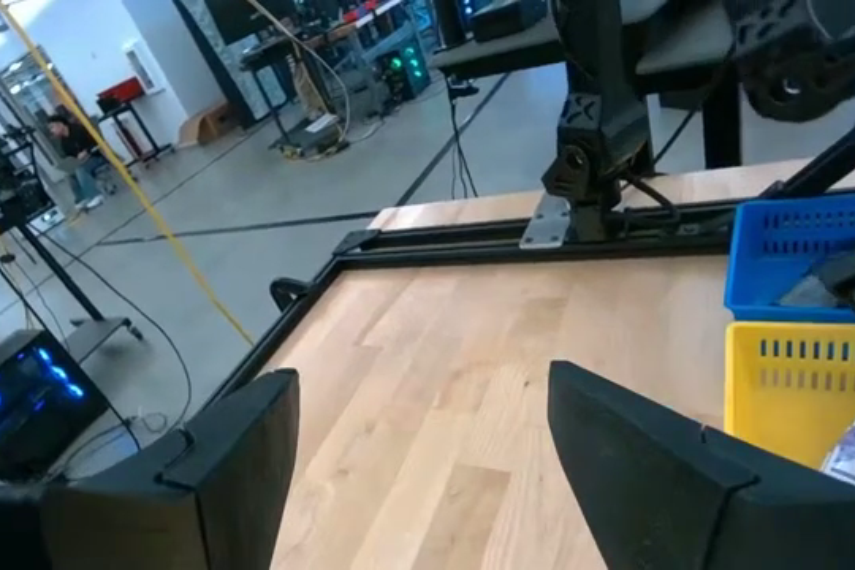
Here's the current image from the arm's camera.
Operator: Forward distance along the gripper's axis, fingertips to the yellow bin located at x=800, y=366?
[a] 0.429 m [b] 0.860 m [c] 0.107 m [d] 0.214 m
Robot: [d] 0.214 m
Operator: Relative to my fingertips, how far to the side is the yellow bin?
[a] 0.282 m right [b] 0.282 m left
Robot: [a] 0.282 m right
